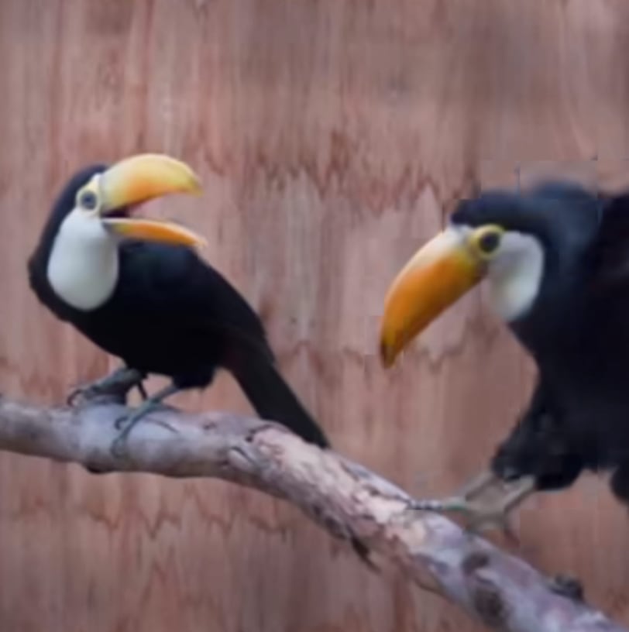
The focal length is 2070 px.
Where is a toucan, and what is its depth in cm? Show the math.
Pixel: (153, 293)
Opposite edges: (60, 190), (321, 446)
Size in pixels = sqrt((321 - 60)^2 + (446 - 190)^2) = 366 px
Actual size: about 40.0 cm
Depth = focal length * actual size / size in pixels = 2070 * 40.0 / 366 = 226.2 cm
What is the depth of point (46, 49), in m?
2.59
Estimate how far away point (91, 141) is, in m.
2.57
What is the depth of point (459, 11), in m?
2.49
